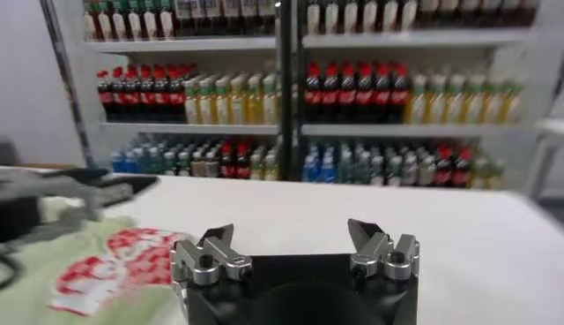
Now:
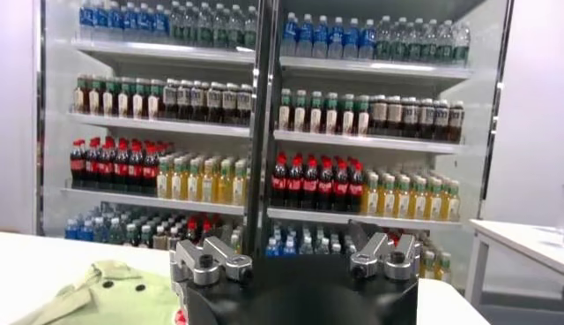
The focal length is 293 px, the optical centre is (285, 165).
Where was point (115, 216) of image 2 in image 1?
[152, 146]
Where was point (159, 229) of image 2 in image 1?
[195, 155]
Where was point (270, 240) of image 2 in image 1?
[306, 158]
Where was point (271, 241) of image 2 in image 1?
[308, 159]
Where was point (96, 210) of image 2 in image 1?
[135, 141]
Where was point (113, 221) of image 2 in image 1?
[152, 150]
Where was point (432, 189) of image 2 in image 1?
[490, 89]
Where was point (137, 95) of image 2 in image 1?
[148, 13]
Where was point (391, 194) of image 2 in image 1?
[440, 99]
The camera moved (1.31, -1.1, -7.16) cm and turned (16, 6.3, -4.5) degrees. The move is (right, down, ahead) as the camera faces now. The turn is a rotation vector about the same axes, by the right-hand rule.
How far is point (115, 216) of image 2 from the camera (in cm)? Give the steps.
Same point in image 1: (152, 146)
Lens distortion: small
With the camera's turn undone = (152, 146) rotated by (-16, -6.3, 4.5) degrees = (107, 217)
Disparity in x = 107 - 115 = -8 px, too small to triangulate
Depth ≈ 146.3 cm
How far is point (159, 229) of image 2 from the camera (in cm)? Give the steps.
Same point in image 1: (195, 155)
Lens distortion: small
With the camera's turn undone = (195, 155) rotated by (-16, -6.3, 4.5) degrees = (153, 231)
Disparity in x = 153 - 159 = -6 px, too small to triangulate
Depth ≈ 137.8 cm
